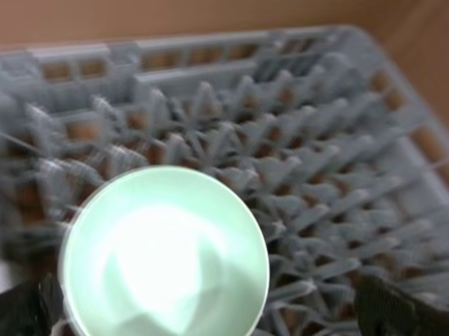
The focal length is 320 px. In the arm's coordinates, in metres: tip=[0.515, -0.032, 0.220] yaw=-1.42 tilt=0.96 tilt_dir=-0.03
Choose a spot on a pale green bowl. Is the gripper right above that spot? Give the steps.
Pale green bowl: at (163, 257)
Spot straight below the gripper: (155, 321)
Offset right in the picture ~ 0.003 m
Offset up in the picture ~ 0.043 m
Picture right, in the arm's axes = (cos(yaw), sin(yaw)) = (cos(-1.42), sin(-1.42)) = (0.150, -0.989)
Picture up, in the arm's axes = (-sin(yaw), cos(yaw)) = (0.989, 0.150)
Move = offset right * picture right + offset up * picture up = 0.003 * (0.150, -0.989) + 0.043 * (0.989, 0.150) = (0.043, 0.003) m
New position = tip + move = (0.515, -0.032) + (0.043, 0.003) = (0.558, -0.029) m
Distance to move = sqrt(0.043**2 + 0.003**2) = 0.043 m
Lined up (within 0.02 m)? 0.043 >= 0.02, so no
